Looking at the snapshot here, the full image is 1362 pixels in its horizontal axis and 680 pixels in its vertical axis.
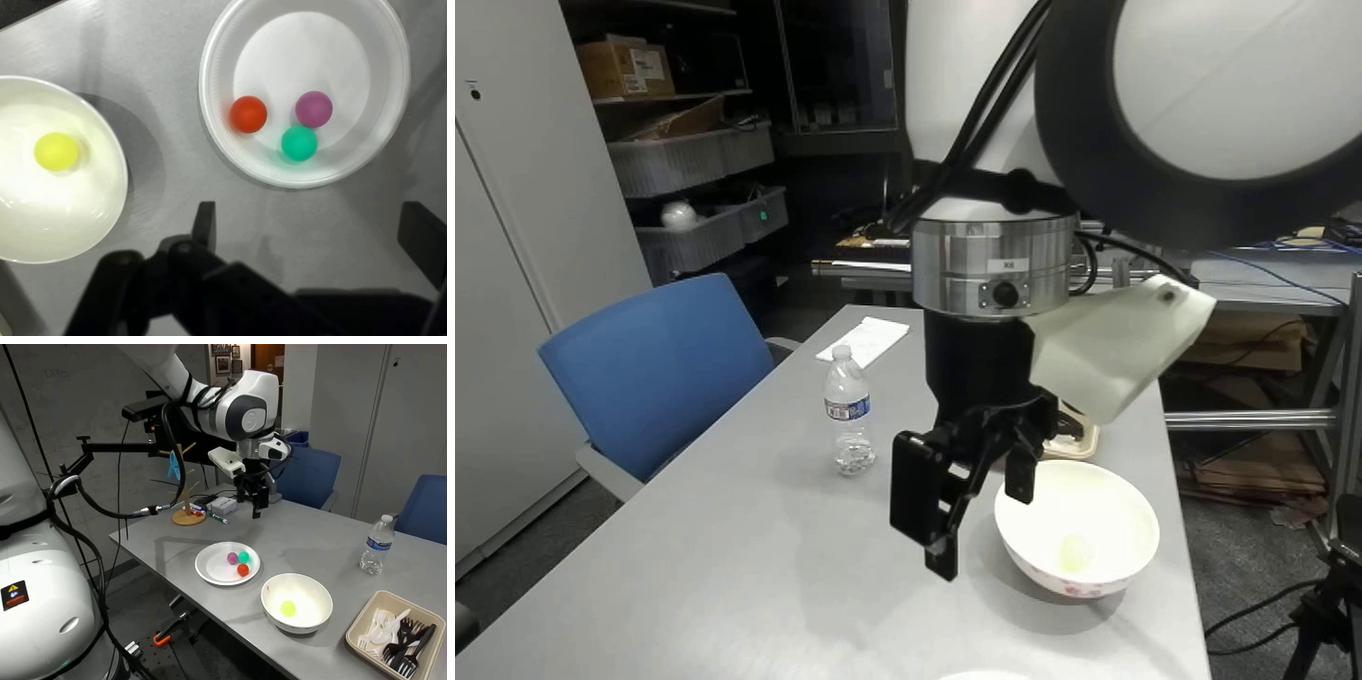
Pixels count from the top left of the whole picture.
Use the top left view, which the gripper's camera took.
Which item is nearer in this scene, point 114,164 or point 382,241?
point 114,164

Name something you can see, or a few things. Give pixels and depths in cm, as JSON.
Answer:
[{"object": "plate", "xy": [305, 51], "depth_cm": 36.6}, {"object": "purple ball", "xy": [313, 109], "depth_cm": 34.6}, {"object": "red ball", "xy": [248, 114], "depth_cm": 35.2}]

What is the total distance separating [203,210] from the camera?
0.145 meters

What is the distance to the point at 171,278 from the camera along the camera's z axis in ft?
0.371

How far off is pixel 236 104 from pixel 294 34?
3.80 inches

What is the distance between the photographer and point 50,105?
1.164 feet

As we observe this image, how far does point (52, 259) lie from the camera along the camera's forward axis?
1.131ft

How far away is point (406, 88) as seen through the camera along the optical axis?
1.128ft

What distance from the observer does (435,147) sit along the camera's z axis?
1.330 ft

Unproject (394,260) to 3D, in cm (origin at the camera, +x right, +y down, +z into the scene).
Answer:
(23.2, 12.6, 45.4)

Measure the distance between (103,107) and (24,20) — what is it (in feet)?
0.355

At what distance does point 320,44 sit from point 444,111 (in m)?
0.173

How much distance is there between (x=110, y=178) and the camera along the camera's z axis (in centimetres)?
37.8

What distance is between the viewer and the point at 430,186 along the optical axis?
1.381 feet

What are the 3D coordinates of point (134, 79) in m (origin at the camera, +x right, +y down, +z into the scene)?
(-0.095, -0.095, 0.372)

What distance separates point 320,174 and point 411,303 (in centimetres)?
30.2

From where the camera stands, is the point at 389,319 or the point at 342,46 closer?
the point at 389,319

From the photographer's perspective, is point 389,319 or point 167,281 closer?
point 389,319
